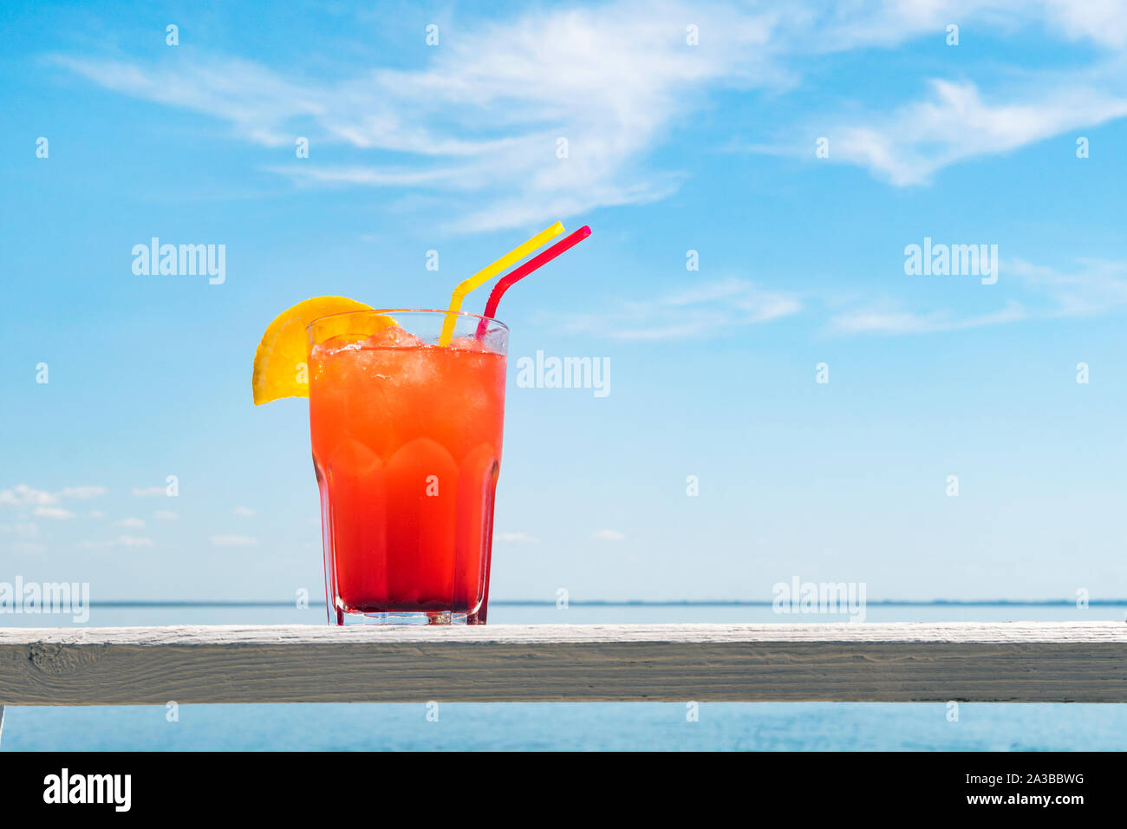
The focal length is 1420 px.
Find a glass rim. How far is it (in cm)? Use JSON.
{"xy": [407, 310], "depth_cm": 65.0}
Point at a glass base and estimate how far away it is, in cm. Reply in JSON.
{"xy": [400, 618], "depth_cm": 61.1}
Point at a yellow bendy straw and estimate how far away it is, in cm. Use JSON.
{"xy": [489, 276], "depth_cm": 64.0}
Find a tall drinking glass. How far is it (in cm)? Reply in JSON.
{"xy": [406, 462], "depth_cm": 66.2}
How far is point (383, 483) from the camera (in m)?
0.658
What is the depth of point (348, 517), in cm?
65.9
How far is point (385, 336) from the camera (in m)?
0.667
